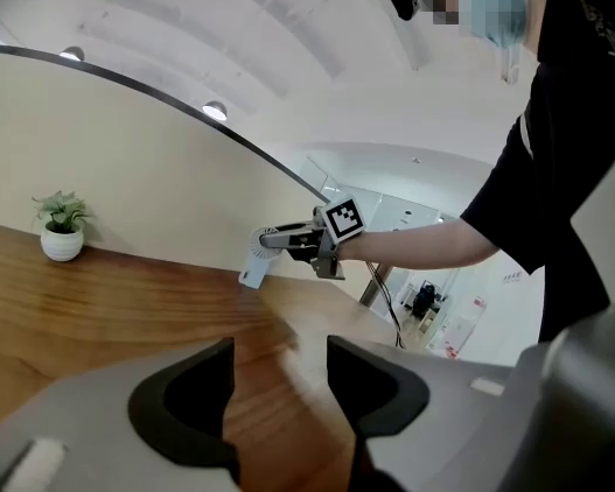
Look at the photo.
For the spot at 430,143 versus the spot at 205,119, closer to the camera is the spot at 205,119.
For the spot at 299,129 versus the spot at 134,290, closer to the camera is the spot at 134,290.
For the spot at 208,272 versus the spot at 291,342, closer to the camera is the spot at 291,342.
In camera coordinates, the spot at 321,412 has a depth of 0.141 metres.
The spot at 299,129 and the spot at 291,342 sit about 3.361 metres from each other.
